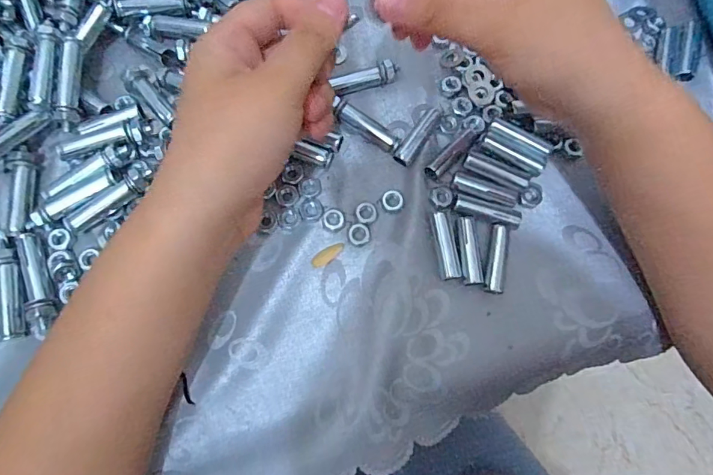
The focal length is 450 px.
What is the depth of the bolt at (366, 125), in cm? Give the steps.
Edge pixels: (333, 104), (397, 147)
True size: about 4.8 cm
Size in the image = sqrt((397 - 333)^2 + (147 - 104)^2) = 77 px
Depth = focal length * true size / size in the image = 450 * 4.8 / 77 = 28.1 cm
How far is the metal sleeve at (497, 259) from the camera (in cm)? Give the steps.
Edge pixels: (501, 224), (493, 293)
True size: about 4.0 cm
Size in the image = sqrt((501 - 493)^2 + (293 - 224)^2) = 69 px
Depth = focal length * true size / size in the image = 450 * 4.0 / 69 = 26.1 cm
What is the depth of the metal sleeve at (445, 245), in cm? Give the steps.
Edge pixels: (440, 211), (452, 280)
True size: about 4.1 cm
Size in the image = sqrt((452 - 440)^2 + (280 - 211)^2) = 70 px
Depth = focal length * true size / size in the image = 450 * 4.1 / 70 = 26.4 cm
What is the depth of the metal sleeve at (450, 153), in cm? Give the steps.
Edge pixels: (481, 129), (432, 179)
True size: about 4.3 cm
Size in the image = sqrt((481 - 432)^2 + (179 - 129)^2) = 70 px
Depth = focal length * true size / size in the image = 450 * 4.3 / 70 = 27.6 cm
